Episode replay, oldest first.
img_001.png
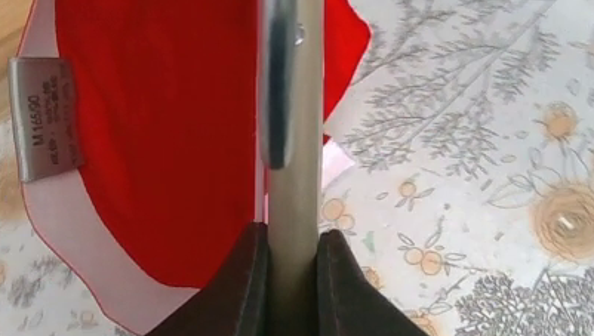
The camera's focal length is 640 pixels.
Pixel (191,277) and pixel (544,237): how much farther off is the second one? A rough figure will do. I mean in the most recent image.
Around 16 cm.

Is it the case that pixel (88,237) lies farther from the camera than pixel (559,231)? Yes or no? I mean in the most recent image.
No.

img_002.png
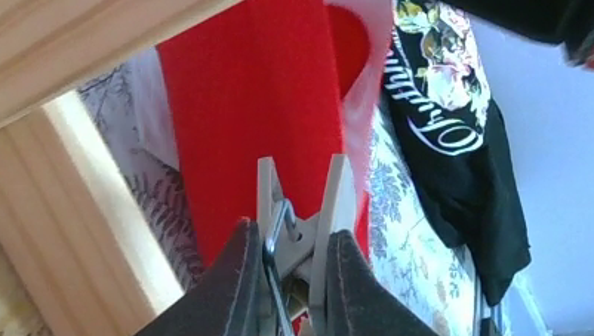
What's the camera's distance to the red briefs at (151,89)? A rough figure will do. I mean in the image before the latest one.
Around 19 cm.

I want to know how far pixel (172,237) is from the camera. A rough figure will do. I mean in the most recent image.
Around 29 cm.

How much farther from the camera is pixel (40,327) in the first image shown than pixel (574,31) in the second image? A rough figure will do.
20 cm.

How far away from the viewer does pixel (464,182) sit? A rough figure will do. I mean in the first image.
Around 35 cm.

